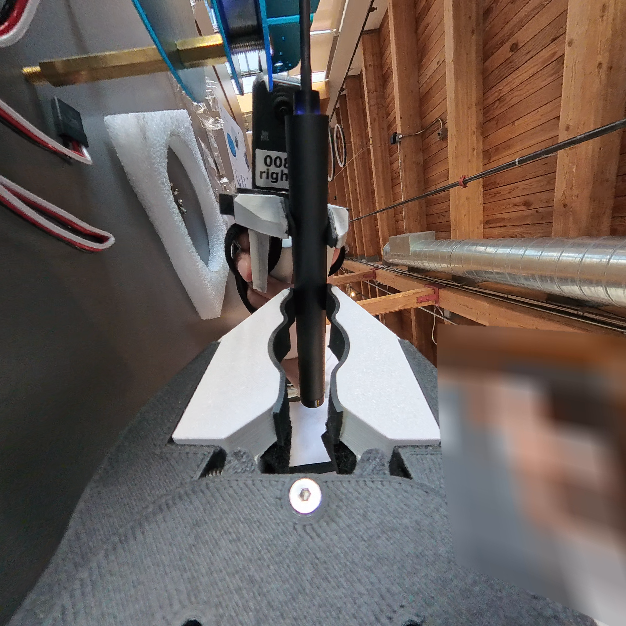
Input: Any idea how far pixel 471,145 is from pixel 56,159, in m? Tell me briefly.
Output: Roughly 3.62 m.
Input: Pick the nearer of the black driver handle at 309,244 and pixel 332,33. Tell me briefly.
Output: It looks like the black driver handle at 309,244 is nearer.
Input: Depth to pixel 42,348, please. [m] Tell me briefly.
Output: Approximately 0.07 m.
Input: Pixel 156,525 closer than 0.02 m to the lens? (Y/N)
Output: N
